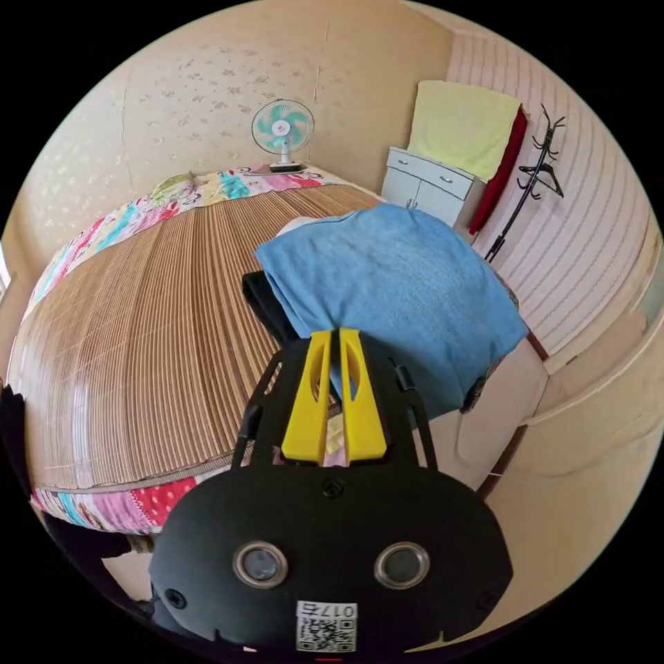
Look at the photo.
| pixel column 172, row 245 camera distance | 16.3 in |
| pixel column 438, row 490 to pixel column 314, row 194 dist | 37.3 in |
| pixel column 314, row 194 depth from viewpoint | 27.7 in |
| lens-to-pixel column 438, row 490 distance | 1.6 in |
